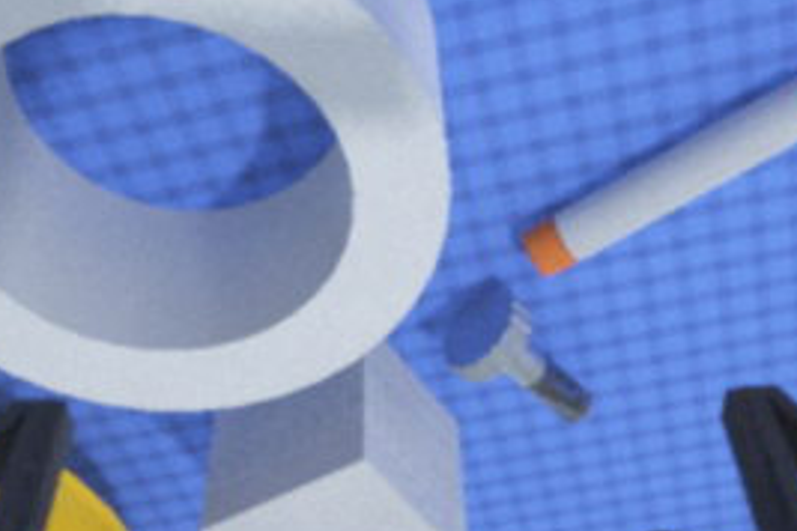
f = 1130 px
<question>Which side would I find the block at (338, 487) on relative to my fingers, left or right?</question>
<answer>left</answer>
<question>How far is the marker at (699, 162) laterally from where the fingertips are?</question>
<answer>right by 6.9 cm</answer>
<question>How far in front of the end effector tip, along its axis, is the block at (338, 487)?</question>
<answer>about 8.5 cm</answer>
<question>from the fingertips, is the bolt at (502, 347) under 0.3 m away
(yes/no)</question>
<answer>yes</answer>
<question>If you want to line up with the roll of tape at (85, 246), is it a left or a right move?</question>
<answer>left</answer>
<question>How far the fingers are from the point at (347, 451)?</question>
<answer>about 14.4 cm</answer>
